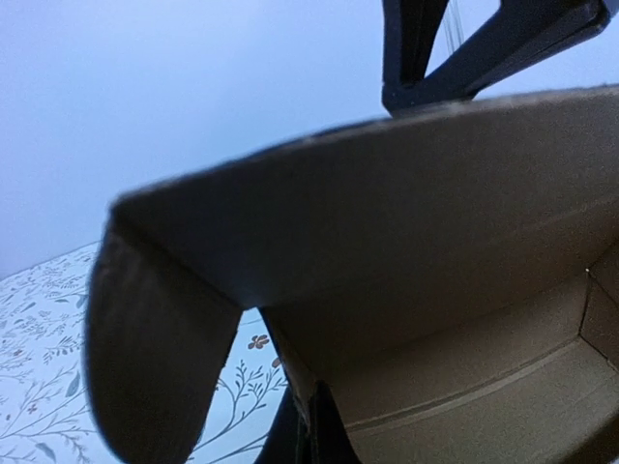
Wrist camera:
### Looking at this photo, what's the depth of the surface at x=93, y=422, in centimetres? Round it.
Approx. 18 centimetres

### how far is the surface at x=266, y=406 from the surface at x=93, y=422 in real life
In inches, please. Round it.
Approx. 5 inches

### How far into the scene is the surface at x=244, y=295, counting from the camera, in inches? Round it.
Approx. 3 inches

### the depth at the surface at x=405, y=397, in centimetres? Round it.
Approx. 15 centimetres

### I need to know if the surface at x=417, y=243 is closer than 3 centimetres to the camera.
No

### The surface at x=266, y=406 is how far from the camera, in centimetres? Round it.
Approx. 18 centimetres

